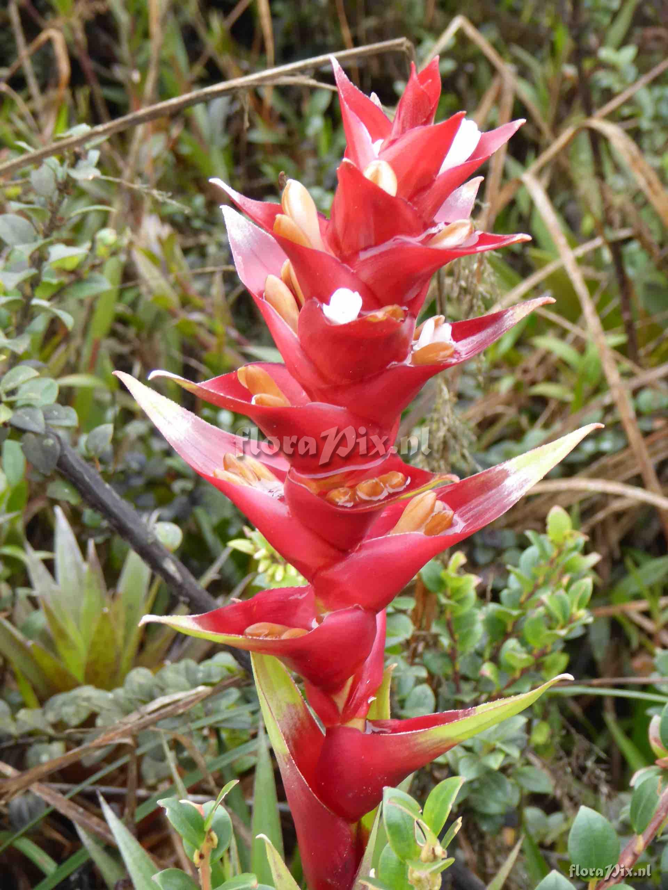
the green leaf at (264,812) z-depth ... 73.7cm
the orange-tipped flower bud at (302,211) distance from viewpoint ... 59.2cm
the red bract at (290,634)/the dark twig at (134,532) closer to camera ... the red bract
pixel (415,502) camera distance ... 62.0cm
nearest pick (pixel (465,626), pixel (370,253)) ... pixel (370,253)
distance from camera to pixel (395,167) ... 58.3cm
